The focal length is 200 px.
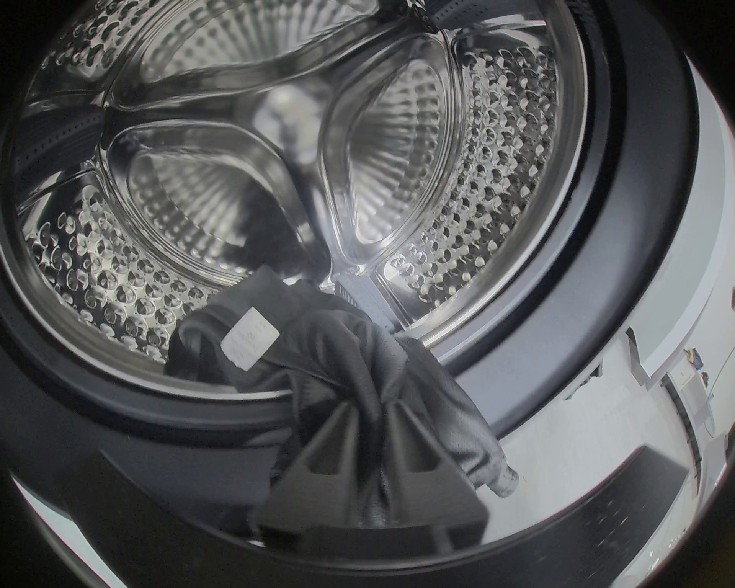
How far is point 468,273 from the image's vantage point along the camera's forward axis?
234 millimetres

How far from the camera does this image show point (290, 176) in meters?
0.222

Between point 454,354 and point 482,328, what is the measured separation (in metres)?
0.027

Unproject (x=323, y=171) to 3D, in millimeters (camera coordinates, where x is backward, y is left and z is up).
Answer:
(-229, 56, 157)

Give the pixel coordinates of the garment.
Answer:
(337, 361)

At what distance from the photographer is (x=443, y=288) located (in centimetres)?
26.0

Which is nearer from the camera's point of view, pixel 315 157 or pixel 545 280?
pixel 545 280

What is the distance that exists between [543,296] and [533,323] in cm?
1.9

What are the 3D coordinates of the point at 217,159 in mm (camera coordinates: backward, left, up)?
(-173, 177, 159)

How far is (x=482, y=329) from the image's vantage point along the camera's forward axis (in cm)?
12.8

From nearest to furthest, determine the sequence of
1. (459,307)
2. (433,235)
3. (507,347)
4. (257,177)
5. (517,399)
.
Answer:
(517,399), (507,347), (459,307), (257,177), (433,235)

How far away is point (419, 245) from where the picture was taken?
30.2 centimetres

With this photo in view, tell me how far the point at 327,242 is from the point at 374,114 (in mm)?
190

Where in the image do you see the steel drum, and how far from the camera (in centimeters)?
(229, 152), 17.4 centimeters

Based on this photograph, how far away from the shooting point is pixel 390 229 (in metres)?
0.322

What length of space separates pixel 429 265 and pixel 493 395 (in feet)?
0.692

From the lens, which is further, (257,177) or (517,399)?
(257,177)

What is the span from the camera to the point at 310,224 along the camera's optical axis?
10.64 inches

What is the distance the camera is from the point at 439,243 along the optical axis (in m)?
0.274
